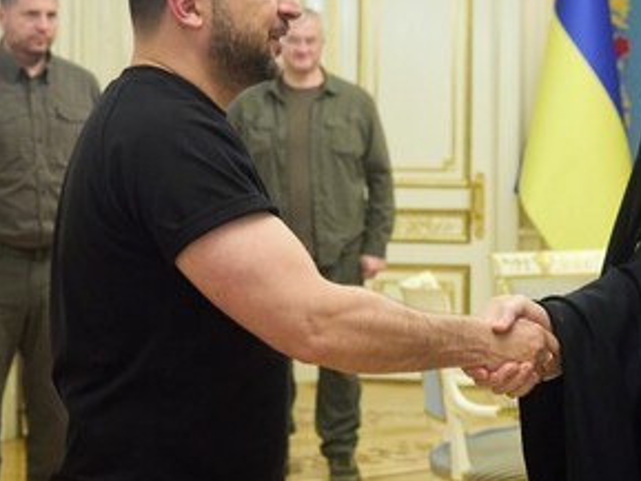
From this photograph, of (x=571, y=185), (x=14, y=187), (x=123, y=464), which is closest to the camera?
(x=123, y=464)

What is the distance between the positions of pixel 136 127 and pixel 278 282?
271 millimetres

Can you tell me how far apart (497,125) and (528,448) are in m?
5.92

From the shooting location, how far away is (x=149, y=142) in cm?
183

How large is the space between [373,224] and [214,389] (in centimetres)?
370

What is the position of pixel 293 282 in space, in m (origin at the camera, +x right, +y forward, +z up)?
(-0.03, 1.78, -0.05)

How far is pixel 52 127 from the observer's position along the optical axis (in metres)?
4.53

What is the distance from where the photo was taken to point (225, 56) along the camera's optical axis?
1969 millimetres

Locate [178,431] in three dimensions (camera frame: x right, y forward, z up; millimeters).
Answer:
(-174, 1868, -236)

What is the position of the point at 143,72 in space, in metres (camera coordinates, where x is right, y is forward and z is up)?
(-0.23, 1.94, 0.22)

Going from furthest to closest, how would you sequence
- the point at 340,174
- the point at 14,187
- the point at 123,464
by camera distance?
1. the point at 340,174
2. the point at 14,187
3. the point at 123,464

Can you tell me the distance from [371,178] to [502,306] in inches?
139

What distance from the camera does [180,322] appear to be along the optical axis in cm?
187

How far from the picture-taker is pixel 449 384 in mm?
4083

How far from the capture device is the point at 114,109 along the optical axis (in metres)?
1.92

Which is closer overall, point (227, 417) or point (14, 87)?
point (227, 417)

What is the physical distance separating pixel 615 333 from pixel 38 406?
2720 mm

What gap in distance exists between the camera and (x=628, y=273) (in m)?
2.11

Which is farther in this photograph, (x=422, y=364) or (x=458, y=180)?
(x=458, y=180)

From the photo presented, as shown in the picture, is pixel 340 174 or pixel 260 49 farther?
pixel 340 174

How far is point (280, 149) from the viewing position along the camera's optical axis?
5.46m

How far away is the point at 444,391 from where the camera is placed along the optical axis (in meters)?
4.09

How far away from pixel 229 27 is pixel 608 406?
0.72 meters
